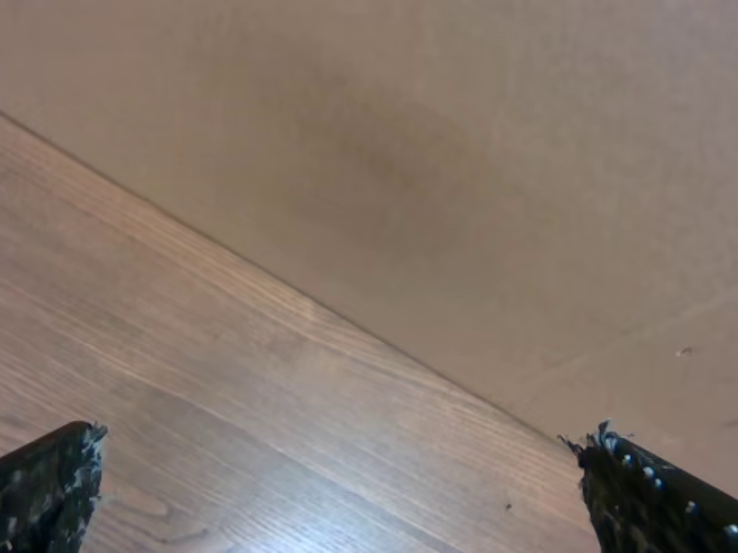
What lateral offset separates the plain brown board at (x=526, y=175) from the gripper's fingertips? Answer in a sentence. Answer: The arm's lateral step to align the jaws with the plain brown board at (x=526, y=175) is 0.123 metres to the right.
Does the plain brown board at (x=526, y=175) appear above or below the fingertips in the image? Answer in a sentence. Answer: In the image, the plain brown board at (x=526, y=175) is above the fingertips.
